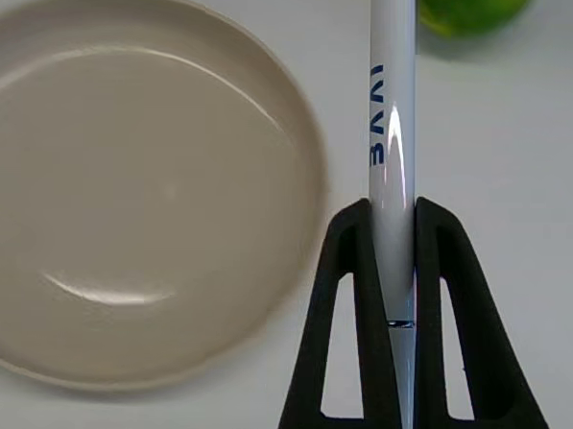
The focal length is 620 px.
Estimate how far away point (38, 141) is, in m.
0.355
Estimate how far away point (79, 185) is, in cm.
35.3
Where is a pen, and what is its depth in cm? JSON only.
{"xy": [392, 93], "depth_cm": 14.4}
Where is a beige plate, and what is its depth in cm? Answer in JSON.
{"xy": [3, 266], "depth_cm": 33.0}
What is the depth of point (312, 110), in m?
0.376
